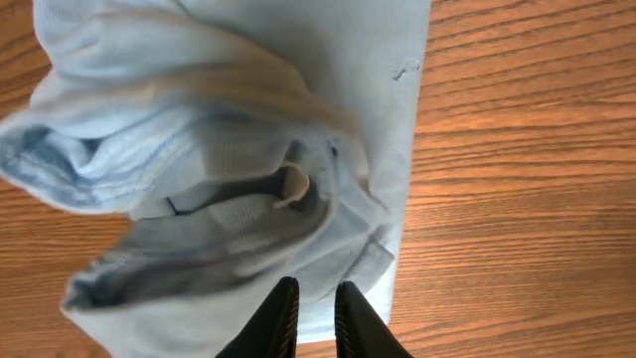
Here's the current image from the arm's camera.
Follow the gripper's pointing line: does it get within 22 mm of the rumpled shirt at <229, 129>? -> No
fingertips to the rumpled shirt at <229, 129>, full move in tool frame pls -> Left 40 mm / up 28 mm / forward 70 mm
